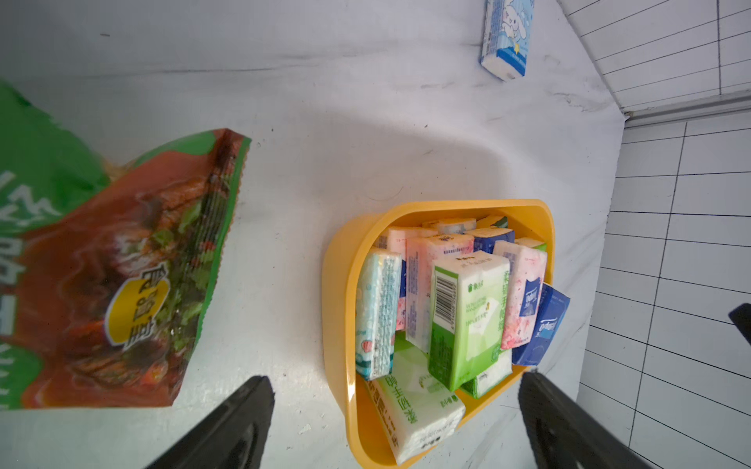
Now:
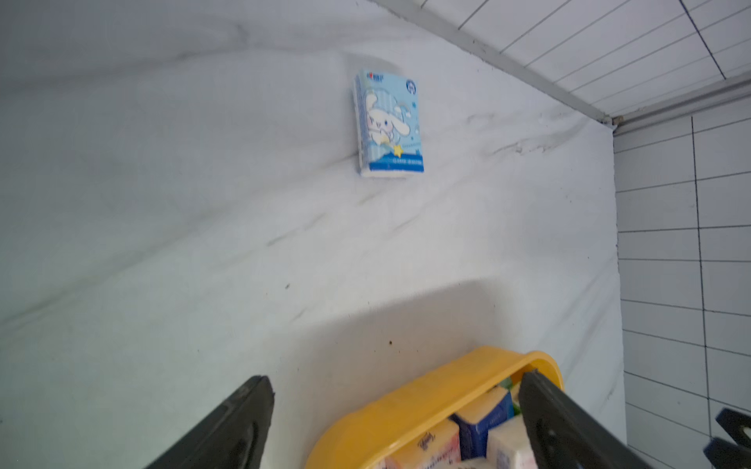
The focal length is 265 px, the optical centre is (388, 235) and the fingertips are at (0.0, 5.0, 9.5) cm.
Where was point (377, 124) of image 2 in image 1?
[510, 20]
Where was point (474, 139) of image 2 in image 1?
[545, 76]
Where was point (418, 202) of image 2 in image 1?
[505, 106]
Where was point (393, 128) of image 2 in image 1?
[518, 28]
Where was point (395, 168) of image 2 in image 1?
[510, 62]
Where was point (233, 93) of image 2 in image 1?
out of view
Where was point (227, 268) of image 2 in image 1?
[397, 90]
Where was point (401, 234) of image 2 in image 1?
[492, 124]
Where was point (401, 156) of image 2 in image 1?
[517, 53]
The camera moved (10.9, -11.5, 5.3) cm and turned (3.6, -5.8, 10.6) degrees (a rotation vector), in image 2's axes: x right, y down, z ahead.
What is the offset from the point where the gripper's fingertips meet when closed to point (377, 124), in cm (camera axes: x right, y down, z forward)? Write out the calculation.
Same point in image 1: (510, 20)
Lens distortion: small
Without the rotation = (510, 20) rotated by (-3.6, 5.8, -10.6) degrees = (496, 17)
Disparity in x = 496 - 377 = 119 px
Pixels from centre = 496 - 388 = 108 px
Depth = (focal length * move right - pixels from centre * move ahead) / disparity = (265 * 10.9 - 108 * 5.3) / 119 = (2888.5 - 572.4) / 119 = 2316.1 / 119 = 19.5 cm
Right of the camera ~ -0.8 cm
Down from the camera ~ -7.7 cm
Offset = (right, down, depth) - fingertips = (-0.8, -7.7, 19.5) - (0.0, 5.0, 9.5) = (-0.8, -12.7, 10.0) cm
Between the fingers? no
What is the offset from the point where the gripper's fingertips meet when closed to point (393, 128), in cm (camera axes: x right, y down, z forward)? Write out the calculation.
Same point in image 1: (518, 28)
Lens distortion: small
Without the rotation = (518, 28) rotated by (-3.6, 5.8, -10.6) degrees = (506, 22)
Disparity in x = 506 - 393 = 113 px
Pixels from centre = 506 - 388 = 118 px
Depth = (focal length * move right - pixels from centre * move ahead) / disparity = (265 * 10.9 - 118 * 5.3) / 113 = (2888.5 - 625.4) / 113 = 2263.1 / 113 = 20.0 cm
Right of the camera ~ 0.4 cm
Down from the camera ~ -7.6 cm
Offset = (right, down, depth) - fingertips = (0.4, -7.6, 20.0) - (0.0, 5.0, 9.5) = (0.4, -12.6, 10.5) cm
Between the fingers? no
